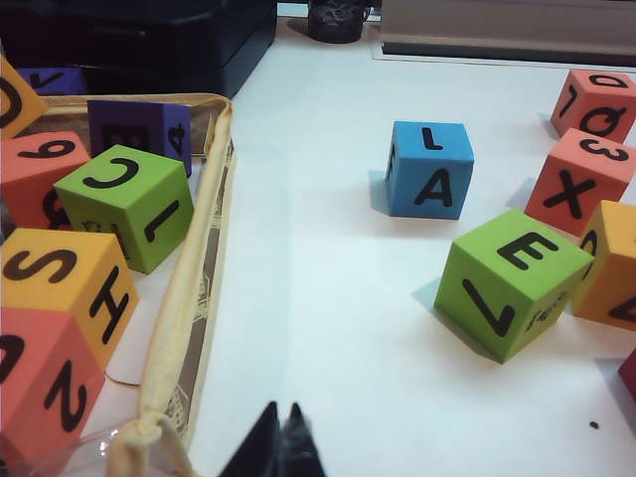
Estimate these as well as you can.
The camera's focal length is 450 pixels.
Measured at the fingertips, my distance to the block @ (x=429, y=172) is 9.2 in.
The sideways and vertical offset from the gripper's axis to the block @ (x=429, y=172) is 3.0 in to the right and 1.1 in down.
